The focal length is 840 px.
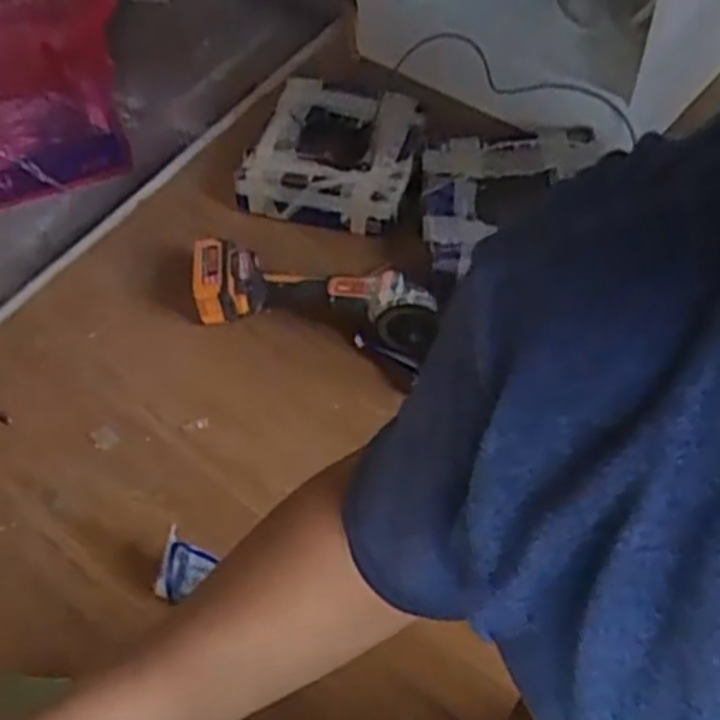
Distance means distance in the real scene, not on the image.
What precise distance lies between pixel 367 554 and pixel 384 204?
98.6cm

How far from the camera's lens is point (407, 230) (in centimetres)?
134.6

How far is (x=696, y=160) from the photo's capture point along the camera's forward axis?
7.79 inches

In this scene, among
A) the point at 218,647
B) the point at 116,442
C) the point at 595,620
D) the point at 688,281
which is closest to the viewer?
the point at 688,281

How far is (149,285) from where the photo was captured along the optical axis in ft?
4.294

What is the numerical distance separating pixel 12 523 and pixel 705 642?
39.41 inches

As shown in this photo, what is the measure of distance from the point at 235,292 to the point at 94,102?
22.48 inches

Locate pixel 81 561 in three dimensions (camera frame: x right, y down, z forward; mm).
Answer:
(-356, 257, 1035)

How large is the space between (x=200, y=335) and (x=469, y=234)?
0.430 m

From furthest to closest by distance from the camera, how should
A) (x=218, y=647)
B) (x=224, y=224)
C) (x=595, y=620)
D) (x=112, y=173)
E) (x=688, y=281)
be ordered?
(x=112, y=173), (x=224, y=224), (x=218, y=647), (x=595, y=620), (x=688, y=281)

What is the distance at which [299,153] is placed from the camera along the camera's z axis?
4.540 feet

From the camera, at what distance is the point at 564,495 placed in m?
0.203

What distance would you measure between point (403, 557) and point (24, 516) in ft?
2.747

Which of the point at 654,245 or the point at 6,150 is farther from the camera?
the point at 6,150

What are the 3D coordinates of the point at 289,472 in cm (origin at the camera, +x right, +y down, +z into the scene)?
(-9.4, 15.1, 110.7)

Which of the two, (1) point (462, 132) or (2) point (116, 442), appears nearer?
(2) point (116, 442)

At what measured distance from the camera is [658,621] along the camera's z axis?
206mm

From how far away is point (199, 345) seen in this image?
124.2 centimetres

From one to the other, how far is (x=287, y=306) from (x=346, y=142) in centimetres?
32.4

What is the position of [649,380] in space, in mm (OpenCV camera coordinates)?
(63, 5, 185)

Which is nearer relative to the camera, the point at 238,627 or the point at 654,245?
the point at 654,245

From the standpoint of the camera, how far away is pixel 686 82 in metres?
1.456

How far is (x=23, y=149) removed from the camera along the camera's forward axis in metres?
1.407
